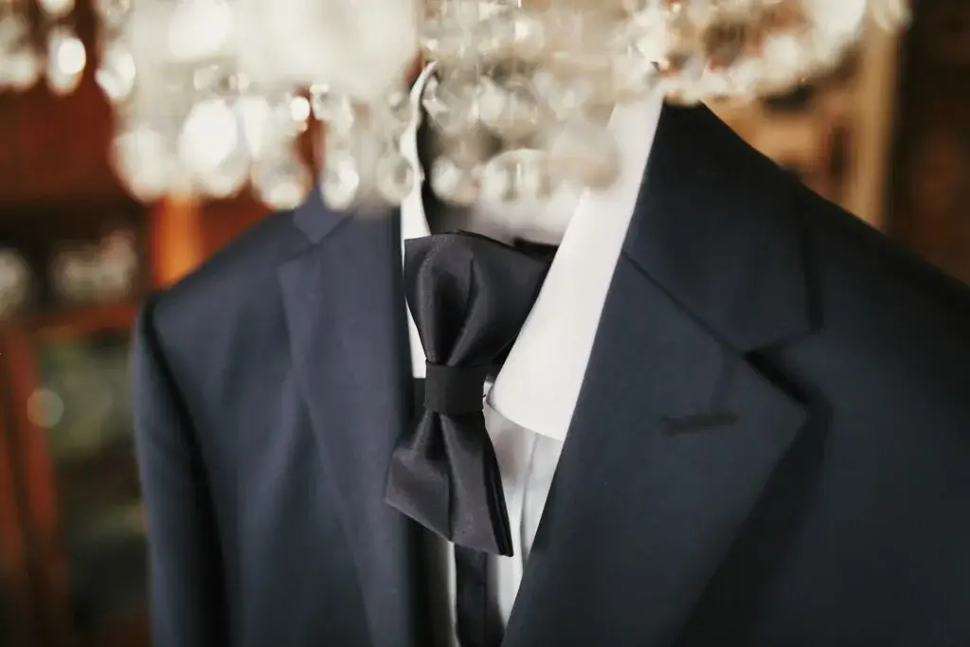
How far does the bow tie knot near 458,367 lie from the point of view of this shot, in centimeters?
Approx. 42.8 cm
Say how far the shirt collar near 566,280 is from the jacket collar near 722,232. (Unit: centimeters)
Approx. 5.8 cm
